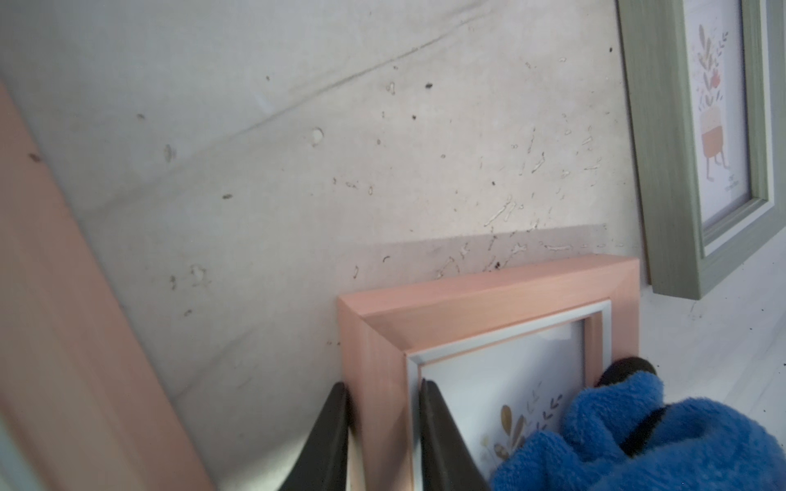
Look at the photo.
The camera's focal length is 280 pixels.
Q1. How much should the hand move in the plane perpendicular to the gripper's axis to point right at the blue cloth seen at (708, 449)?
A1. right by 109 millimeters; down by 13 millimeters

